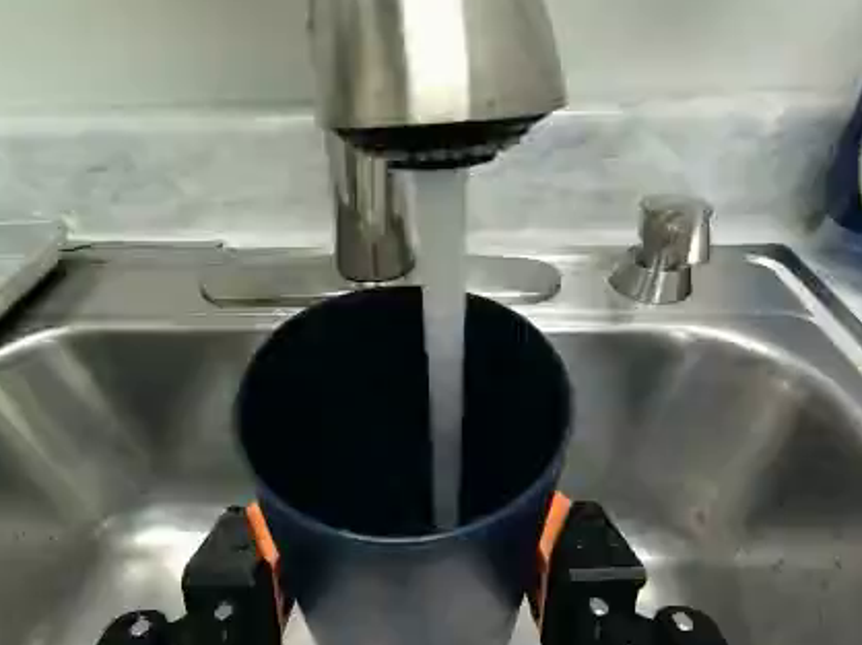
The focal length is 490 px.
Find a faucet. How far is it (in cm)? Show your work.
Location: (432, 34)
Endpoints: (317, 85), (557, 61)
Span in pixels = sqrt((557 - 317)^2 + (85 - 61)^2) = 241 px
True span ≈ 4.8 cm
Depth = focal length * true span / span in pixels = 490 * 4.8 / 241 = 9.8 cm
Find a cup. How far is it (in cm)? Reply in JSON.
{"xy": [330, 458], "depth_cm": 16.2}
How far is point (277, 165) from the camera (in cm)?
38.7
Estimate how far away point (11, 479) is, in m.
0.347
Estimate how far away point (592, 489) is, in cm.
40.1
